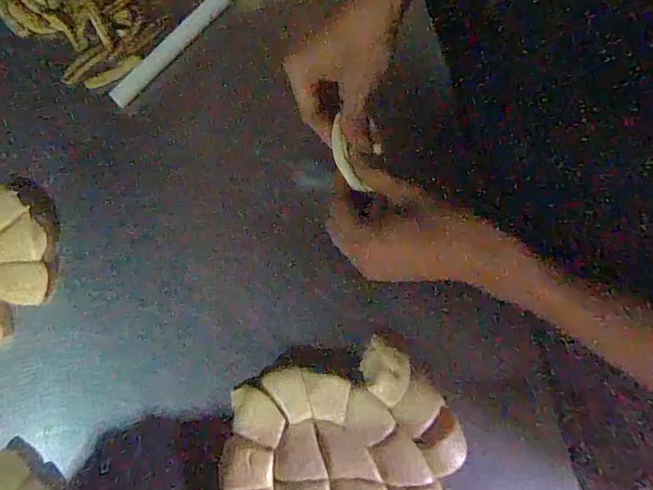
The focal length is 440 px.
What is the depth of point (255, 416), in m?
0.40
